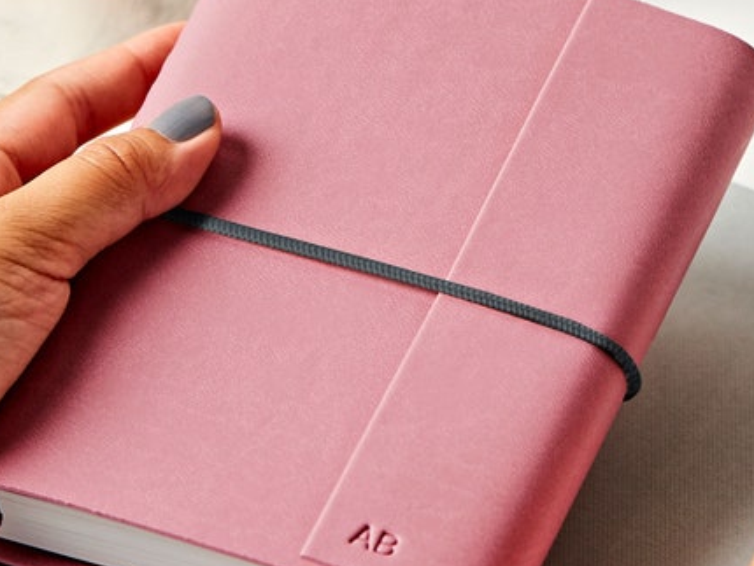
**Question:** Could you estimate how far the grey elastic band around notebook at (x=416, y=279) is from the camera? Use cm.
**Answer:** I'd estimate 65.3 centimeters.

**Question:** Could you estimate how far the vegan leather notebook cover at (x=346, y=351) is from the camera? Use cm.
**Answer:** I'd estimate 64.7 centimeters.

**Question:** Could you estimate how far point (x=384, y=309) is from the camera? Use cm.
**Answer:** I'd estimate 65.2 centimeters.

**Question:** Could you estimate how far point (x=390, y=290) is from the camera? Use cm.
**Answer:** I'd estimate 65.5 centimeters.

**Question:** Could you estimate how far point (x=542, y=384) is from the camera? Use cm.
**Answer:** I'd estimate 63.8 centimeters.

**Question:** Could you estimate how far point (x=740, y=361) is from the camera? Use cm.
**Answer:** I'd estimate 70.7 centimeters.

